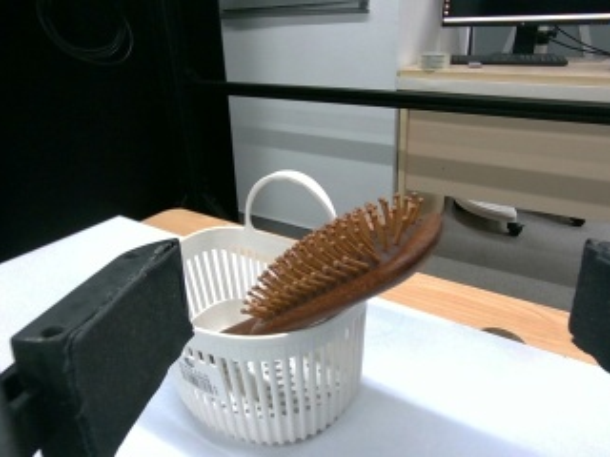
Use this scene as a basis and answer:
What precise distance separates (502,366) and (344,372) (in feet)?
0.476

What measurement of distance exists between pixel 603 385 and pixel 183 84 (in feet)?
4.848

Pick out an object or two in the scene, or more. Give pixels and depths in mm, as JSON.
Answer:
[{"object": "hairbrush", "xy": [347, 261], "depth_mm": 197}, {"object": "basket", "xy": [271, 379], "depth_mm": 242}]

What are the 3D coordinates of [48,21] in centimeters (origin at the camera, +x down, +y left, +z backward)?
(-61.3, 75.4, -128.6)

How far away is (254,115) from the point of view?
1705 millimetres

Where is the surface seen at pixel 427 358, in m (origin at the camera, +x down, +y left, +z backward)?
(0.109, -0.102, -0.337)

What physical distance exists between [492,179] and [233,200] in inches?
38.25

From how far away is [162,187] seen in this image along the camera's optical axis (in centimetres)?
167.7

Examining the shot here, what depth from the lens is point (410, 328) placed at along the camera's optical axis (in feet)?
1.221

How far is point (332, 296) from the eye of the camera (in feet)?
0.673

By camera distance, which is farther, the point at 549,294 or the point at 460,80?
the point at 549,294

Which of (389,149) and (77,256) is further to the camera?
(389,149)

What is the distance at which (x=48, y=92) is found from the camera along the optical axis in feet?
4.320

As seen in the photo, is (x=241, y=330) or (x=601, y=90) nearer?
(x=241, y=330)

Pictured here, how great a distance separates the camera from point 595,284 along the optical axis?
0.263ft

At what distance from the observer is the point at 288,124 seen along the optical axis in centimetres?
162.6

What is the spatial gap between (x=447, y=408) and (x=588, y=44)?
1928 millimetres

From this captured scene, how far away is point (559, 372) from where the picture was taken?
0.310 meters
